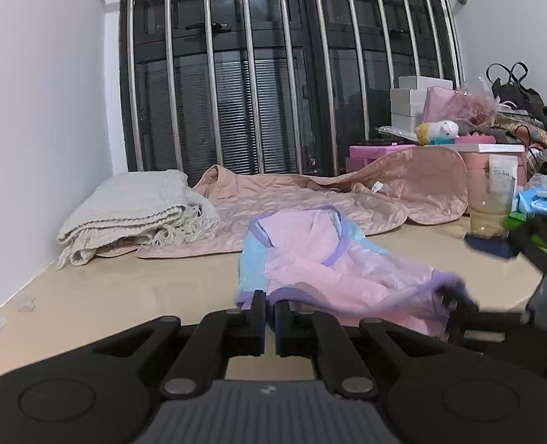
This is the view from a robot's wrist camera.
Estimate the distance from the camera to the surface at (x=62, y=341). (Unit: cm) Roughly is fine.

26 centimetres

Verify: the beige table near (x=108, y=297) has smaller depth from the camera than the surface at (x=41, y=230).

Yes

Quick one: the surface at (x=431, y=16) or the surface at (x=71, y=14), which is farther out from the camera?

The surface at (x=431, y=16)

